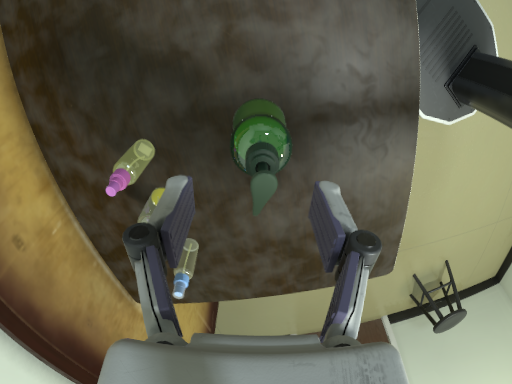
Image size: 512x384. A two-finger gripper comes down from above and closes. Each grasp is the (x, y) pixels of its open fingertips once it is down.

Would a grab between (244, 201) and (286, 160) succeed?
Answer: Yes

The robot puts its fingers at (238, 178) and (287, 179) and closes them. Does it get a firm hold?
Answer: Yes

